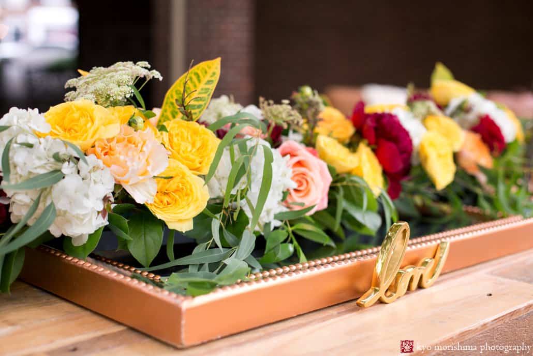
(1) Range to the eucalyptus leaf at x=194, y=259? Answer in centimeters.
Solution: The image puts the eucalyptus leaf at x=194, y=259 at a depth of 86 centimetres.
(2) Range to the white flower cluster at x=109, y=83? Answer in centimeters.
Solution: The image puts the white flower cluster at x=109, y=83 at a depth of 86 centimetres.
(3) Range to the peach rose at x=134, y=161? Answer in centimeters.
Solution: The image puts the peach rose at x=134, y=161 at a depth of 83 centimetres.
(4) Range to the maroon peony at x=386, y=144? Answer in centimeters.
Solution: The image puts the maroon peony at x=386, y=144 at a depth of 112 centimetres.
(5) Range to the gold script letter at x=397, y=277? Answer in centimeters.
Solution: The image puts the gold script letter at x=397, y=277 at a depth of 90 centimetres.
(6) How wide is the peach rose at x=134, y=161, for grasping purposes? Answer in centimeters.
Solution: The real-world width of the peach rose at x=134, y=161 is close to 6 centimetres.
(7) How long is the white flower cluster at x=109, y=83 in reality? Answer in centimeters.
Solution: The overall length of the white flower cluster at x=109, y=83 works out to 9 centimetres.
